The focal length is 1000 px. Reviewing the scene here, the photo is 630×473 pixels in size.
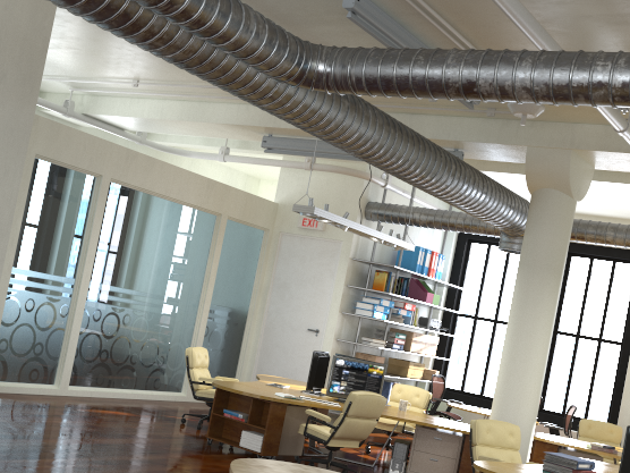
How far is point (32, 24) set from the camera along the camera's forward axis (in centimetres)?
1000

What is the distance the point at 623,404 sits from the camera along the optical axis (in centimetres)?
1781

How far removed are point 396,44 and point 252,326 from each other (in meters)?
8.77

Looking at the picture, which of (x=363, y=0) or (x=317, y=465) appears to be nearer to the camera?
(x=363, y=0)

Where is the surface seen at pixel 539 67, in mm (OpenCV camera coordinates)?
(1433, -1088, 6724)

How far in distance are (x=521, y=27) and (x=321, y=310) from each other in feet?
32.0

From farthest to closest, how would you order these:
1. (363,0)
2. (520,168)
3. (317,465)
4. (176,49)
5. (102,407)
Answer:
1. (520,168)
2. (102,407)
3. (317,465)
4. (363,0)
5. (176,49)

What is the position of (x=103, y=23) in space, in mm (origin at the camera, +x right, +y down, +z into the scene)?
(-1393, -1404, 6535)

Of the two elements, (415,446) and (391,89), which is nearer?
(391,89)

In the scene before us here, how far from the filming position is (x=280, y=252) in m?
17.3

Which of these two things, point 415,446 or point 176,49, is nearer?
point 176,49

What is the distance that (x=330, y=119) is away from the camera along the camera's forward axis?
897cm

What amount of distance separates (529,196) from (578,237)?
3.27 metres

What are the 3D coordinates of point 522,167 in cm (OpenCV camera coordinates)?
(294, -99, 1487)

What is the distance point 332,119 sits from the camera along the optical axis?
8995 millimetres

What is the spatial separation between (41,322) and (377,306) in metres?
5.91

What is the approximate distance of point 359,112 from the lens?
934 cm

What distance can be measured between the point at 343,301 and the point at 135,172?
14.5ft

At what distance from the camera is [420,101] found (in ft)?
39.7

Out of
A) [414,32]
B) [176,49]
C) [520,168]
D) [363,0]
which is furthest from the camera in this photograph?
[520,168]

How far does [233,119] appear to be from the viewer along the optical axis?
14139mm

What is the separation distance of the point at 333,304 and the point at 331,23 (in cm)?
767

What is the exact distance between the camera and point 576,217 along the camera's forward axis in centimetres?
1871
